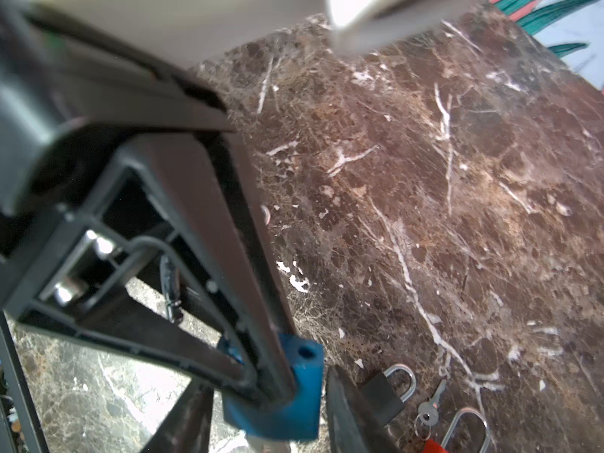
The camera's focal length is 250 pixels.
pre-approach gripper alignment for the black padlock at (x=388, y=404) (inches; use signs: + is right and down) = +4, +5
remaining gripper advance to the black padlock at (x=388, y=404) (inches) = 3
the key at (x=428, y=416) left-right relation to gripper = right
the key at (x=428, y=416) forward distance from tips along the approach axis (inches) = 3
